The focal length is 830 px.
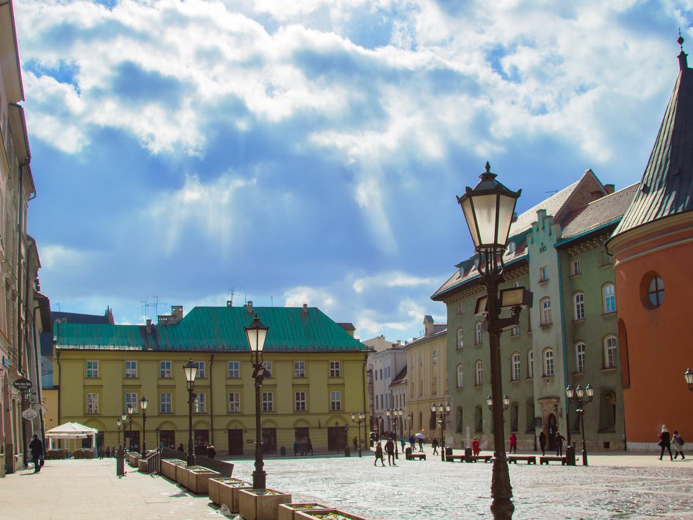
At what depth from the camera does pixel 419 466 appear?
40042mm

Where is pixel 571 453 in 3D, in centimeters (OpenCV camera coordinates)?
(920, 793, 3397)

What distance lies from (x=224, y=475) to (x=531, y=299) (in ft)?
61.2

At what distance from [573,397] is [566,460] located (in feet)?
9.85

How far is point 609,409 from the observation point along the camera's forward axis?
155 ft

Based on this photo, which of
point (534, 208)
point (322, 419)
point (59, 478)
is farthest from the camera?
point (322, 419)

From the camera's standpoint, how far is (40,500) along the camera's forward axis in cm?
1940

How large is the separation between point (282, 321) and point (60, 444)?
72.9 feet

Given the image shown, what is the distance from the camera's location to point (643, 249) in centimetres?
4116

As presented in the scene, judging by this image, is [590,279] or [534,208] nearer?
[590,279]

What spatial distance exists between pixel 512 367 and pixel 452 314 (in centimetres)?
1060

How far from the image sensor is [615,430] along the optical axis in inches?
1804

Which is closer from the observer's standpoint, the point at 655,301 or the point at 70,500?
the point at 70,500

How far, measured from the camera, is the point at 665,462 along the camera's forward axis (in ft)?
108

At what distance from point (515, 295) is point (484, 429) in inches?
2144

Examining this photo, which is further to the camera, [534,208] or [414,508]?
[534,208]

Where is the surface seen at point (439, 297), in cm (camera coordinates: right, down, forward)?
(776, 309, 6920)

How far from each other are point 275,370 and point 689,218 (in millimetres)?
44040

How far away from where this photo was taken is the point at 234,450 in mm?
72250

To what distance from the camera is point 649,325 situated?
40.7 metres

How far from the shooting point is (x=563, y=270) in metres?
51.3

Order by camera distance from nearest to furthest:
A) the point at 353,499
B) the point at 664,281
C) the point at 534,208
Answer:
the point at 353,499, the point at 664,281, the point at 534,208

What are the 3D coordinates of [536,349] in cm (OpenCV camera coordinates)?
(1234, 577, 5389)
